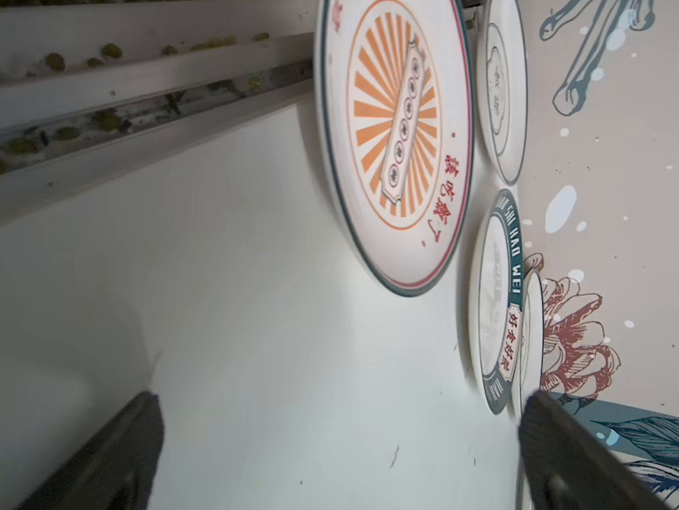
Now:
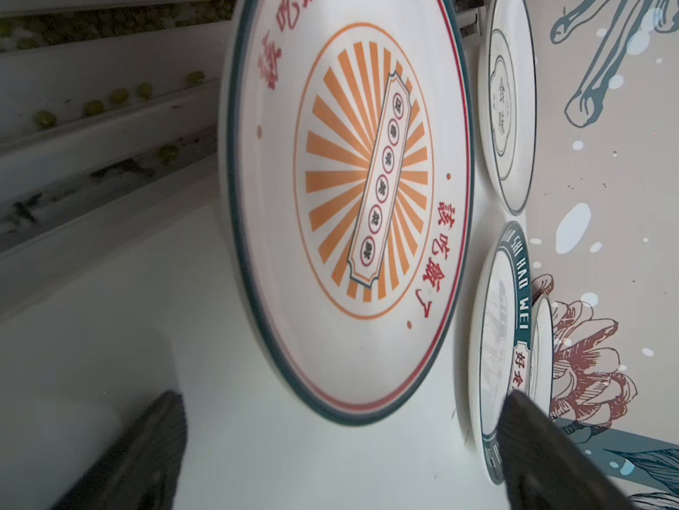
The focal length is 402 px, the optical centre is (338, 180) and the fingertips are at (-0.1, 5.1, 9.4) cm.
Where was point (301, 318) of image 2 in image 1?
[353, 200]
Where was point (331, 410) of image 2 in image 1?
[373, 268]
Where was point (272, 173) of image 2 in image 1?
[335, 92]
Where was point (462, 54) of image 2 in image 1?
[465, 35]
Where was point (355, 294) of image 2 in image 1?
[385, 206]
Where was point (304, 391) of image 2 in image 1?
[358, 246]
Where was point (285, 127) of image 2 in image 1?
[343, 63]
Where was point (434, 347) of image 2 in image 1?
[442, 266]
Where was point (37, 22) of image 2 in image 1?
out of view
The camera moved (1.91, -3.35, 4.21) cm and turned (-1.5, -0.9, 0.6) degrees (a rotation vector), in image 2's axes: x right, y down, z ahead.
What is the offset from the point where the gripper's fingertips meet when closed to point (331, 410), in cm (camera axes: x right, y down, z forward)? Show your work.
Match in image 1: (373, 268)
Lens distortion: small
With the camera's turn undone = (373, 268) rotated by (1.5, 0.9, -0.6) degrees = (380, 257)
Parallax in y = 257 - 410 = -153 px
Pixels from centre = 257 - 180 = 77 px
Depth = (focal length * move down - pixels from centre * move ahead) / parallax = (402 * (-3.35) - 77 * 4.21) / (-153) = (-1346.7 - 324.17) / (-153) = -1670.87 / (-153) = 10.9 cm
Right of the camera: about -0.2 cm
Down from the camera: about 5.8 cm
From the fingertips = (right, down, depth) - fingertips = (-0.2, 5.8, 10.9) - (-0.1, 5.1, 9.4) = (-0.1, 0.7, 1.5) cm
Would the fingertips close on that exact spot? maybe
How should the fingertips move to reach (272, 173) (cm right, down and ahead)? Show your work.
Match in image 1: (335, 92)
Lens distortion: small, but non-square pixels can throw off triangulation
Depth by eye: about 11.3 cm
Right of the camera = (x - centre x) * depth / focal length = (272 - 338) * 11.3 / 402 = -1.9 cm
Down from the camera = (y - centre y) * depth / focal length = (173 - 180) * 11.3 / 402 = -0.2 cm
From the fingertips = (right, down, depth) - fingertips = (-1.9, -0.2, 11.3) - (-0.1, 5.1, 9.4) = (-1.8, -5.3, 1.9) cm
Would the fingertips close on that exact spot? no
